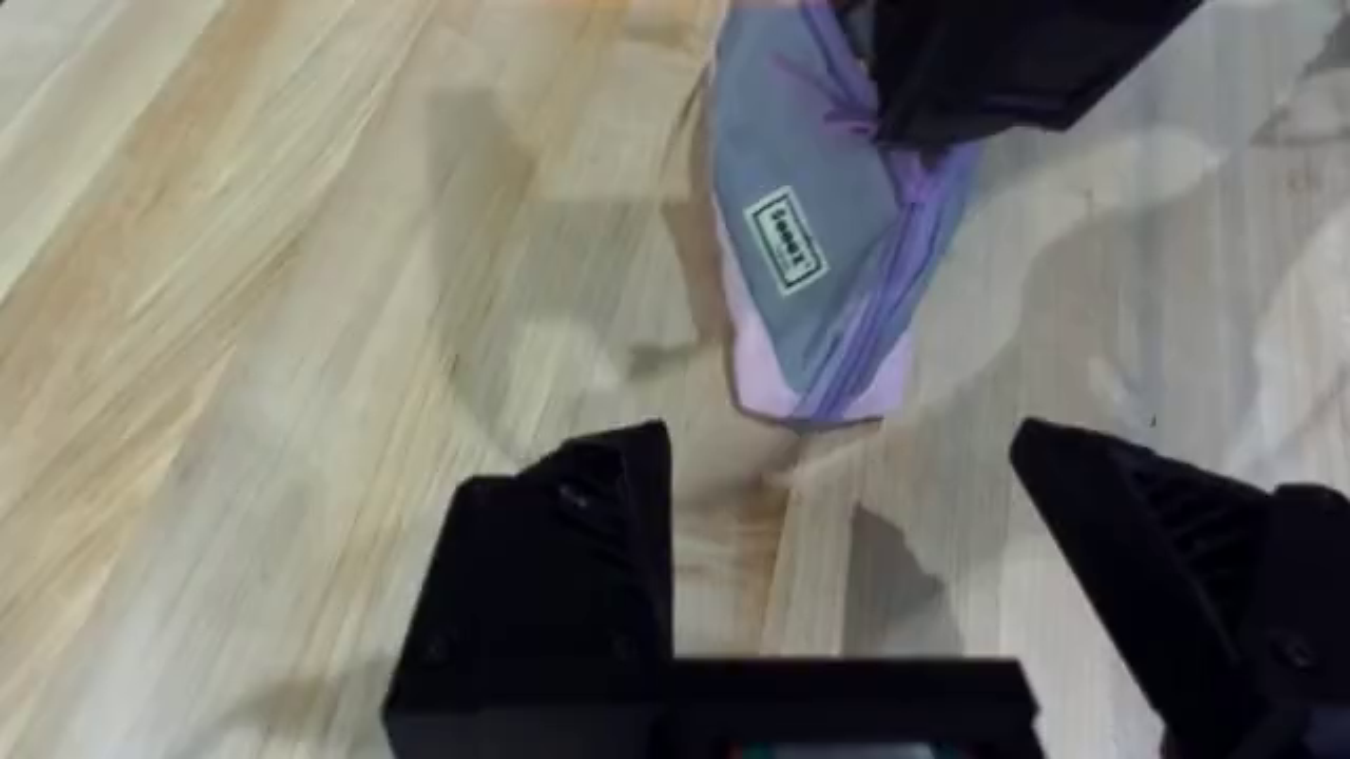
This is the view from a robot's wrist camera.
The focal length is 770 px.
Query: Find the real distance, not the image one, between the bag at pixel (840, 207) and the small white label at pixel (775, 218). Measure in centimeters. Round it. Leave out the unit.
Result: 3
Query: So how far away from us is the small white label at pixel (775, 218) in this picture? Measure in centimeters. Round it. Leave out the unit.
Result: 30
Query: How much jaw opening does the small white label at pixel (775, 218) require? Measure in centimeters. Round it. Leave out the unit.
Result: 2
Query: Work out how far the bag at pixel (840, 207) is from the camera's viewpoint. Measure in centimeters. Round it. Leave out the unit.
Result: 28
